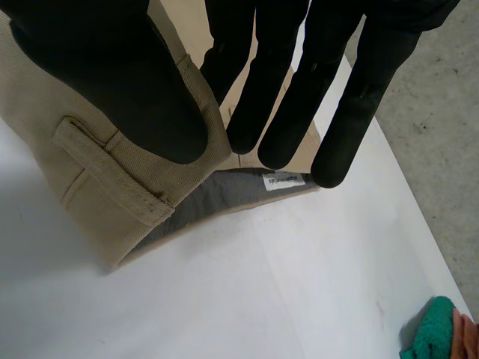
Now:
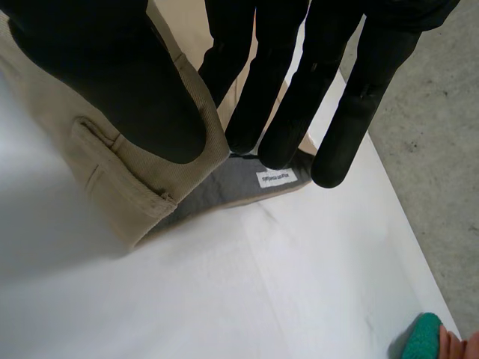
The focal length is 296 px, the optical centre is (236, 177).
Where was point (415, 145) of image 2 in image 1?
[424, 126]
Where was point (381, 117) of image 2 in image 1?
[388, 99]
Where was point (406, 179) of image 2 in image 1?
[415, 162]
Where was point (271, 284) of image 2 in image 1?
[277, 266]
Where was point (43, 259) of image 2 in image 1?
[36, 238]
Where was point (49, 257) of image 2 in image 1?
[43, 237]
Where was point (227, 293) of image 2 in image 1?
[232, 275]
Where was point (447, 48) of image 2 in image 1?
[458, 23]
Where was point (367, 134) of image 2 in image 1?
[374, 117]
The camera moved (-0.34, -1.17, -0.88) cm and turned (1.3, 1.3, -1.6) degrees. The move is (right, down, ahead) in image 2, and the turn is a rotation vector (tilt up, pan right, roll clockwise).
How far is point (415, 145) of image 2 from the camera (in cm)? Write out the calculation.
Same point in image 1: (424, 126)
Lens distortion: small
With the camera's turn undone = (424, 126) rotated by (-1.3, -1.3, 1.6) degrees = (415, 139)
Parallax in y = 139 - 145 = -6 px, too small to triangulate
Depth by eye ≈ 64.3 cm
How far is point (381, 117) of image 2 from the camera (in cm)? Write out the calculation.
Same point in image 1: (388, 99)
Lens distortion: small
With the camera's turn undone = (388, 99) rotated by (-1.3, -1.3, 1.6) degrees = (381, 111)
Parallax in y = 111 - 117 = -6 px, too small to triangulate
Depth by eye ≈ 68.0 cm
